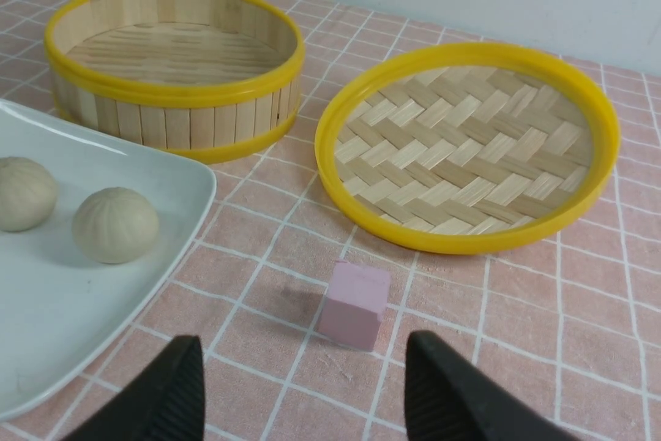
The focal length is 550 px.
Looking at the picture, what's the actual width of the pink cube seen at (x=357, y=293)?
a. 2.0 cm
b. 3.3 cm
b.
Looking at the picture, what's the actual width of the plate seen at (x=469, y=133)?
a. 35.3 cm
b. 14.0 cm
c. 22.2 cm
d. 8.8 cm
c.
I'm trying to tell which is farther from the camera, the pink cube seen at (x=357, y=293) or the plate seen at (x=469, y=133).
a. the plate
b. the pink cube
a.
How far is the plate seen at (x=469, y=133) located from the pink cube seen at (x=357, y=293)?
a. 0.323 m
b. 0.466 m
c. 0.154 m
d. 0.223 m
d.
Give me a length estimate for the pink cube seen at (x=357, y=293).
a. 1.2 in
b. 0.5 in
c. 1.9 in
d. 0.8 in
c.
